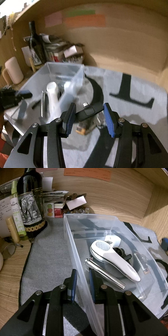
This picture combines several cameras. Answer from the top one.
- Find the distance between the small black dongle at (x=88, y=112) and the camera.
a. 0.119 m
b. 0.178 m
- a
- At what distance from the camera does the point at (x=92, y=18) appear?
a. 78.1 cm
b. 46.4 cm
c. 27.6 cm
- c
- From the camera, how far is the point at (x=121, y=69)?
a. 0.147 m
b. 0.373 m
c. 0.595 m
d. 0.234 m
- b
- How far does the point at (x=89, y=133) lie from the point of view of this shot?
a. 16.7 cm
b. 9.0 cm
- a
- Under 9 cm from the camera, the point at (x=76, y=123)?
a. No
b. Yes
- a
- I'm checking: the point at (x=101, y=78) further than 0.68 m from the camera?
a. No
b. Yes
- a
